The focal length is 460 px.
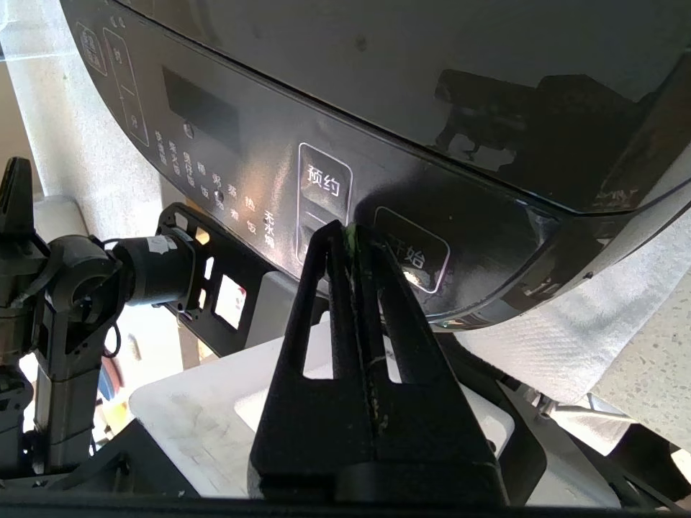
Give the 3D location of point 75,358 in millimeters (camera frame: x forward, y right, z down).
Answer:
(458, -282, 104)

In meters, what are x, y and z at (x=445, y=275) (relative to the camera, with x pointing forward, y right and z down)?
(0.113, 0.023, 0.004)

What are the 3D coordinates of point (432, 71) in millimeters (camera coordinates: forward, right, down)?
(93, 17, -37)

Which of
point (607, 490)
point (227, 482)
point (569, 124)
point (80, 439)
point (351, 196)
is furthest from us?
point (80, 439)

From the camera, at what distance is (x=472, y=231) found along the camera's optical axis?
10.5 cm

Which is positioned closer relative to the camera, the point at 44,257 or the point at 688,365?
the point at 688,365

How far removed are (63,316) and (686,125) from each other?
0.49m

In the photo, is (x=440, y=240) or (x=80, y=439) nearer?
(x=440, y=240)

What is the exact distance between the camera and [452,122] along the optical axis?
96 mm

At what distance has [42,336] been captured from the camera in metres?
0.44

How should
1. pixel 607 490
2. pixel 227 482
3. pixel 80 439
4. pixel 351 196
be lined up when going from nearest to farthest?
pixel 351 196
pixel 227 482
pixel 607 490
pixel 80 439

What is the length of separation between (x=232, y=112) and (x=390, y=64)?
0.208 feet

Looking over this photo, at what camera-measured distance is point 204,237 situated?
522 millimetres

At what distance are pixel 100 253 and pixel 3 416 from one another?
0.624 ft

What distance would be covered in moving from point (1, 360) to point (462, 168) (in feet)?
1.57

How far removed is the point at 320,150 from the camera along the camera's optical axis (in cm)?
12.5

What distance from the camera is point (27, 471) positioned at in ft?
1.60

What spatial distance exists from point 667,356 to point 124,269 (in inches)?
18.34

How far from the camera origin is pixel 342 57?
10.6cm

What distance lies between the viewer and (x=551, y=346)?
31.8 centimetres

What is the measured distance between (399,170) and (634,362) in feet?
0.85

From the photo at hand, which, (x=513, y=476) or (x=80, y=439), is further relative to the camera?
(x=80, y=439)

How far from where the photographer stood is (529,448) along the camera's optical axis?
33.7 cm
